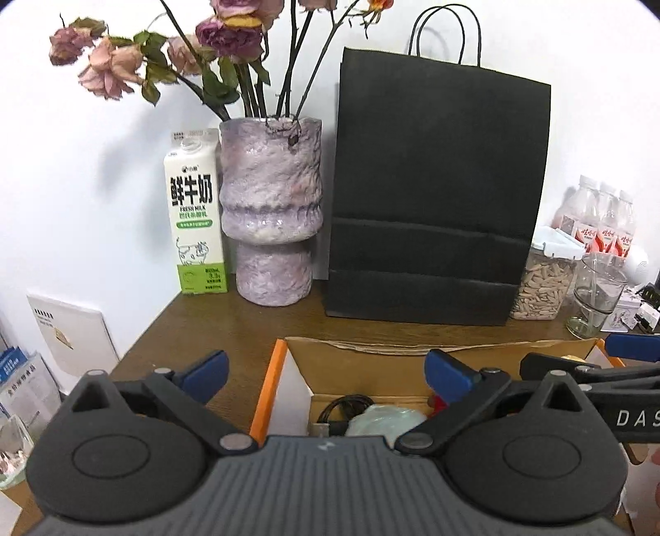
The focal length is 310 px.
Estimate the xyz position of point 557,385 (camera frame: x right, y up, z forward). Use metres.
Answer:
(0.074, -0.035, 0.073)

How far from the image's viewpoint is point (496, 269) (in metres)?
0.35

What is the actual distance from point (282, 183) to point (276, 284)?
134mm

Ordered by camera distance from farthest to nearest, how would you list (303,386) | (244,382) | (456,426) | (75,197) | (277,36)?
(75,197), (277,36), (244,382), (303,386), (456,426)

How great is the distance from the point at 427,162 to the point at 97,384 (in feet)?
1.13

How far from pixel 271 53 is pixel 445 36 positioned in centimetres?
25.6

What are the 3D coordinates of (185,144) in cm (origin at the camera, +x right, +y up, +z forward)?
(-18.5, 17.3, 34.7)

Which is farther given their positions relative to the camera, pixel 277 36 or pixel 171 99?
pixel 171 99

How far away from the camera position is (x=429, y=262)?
1.182ft

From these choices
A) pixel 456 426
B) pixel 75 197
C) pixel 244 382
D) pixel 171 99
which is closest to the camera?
pixel 456 426

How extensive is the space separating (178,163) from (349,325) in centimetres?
30.6

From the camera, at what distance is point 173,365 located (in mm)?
297

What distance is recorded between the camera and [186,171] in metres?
0.35

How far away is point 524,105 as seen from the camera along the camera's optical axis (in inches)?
10.15

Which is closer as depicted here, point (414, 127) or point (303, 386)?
point (303, 386)

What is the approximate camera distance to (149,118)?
1.368 feet

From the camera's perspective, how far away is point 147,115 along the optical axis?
415 mm

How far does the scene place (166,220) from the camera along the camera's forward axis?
0.50 meters

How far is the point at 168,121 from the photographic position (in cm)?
42.0

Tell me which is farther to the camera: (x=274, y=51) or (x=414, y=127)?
(x=274, y=51)

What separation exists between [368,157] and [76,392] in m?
0.33

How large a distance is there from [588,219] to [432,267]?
31.1 cm

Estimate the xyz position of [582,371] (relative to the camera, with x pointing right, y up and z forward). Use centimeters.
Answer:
(11.9, -4.5, 10.2)
